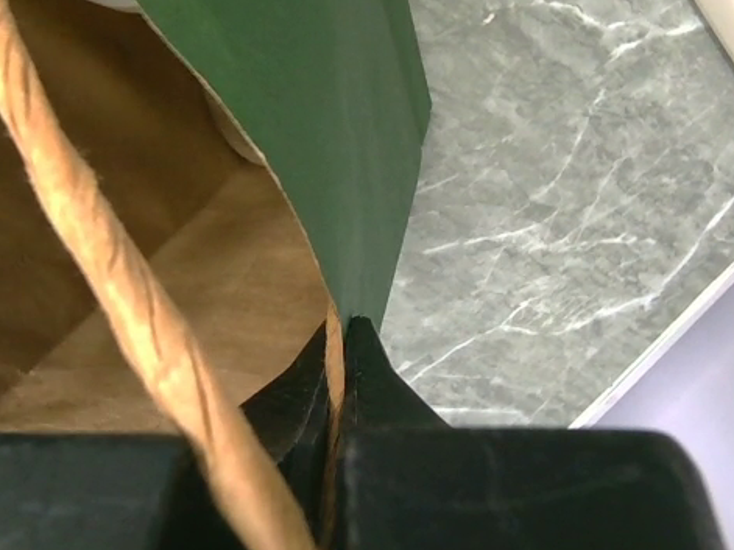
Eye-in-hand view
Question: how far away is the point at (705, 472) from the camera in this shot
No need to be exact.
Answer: about 0.44m

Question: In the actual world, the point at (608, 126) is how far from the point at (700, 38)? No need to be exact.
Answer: about 0.08m

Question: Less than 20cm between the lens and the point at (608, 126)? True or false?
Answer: false

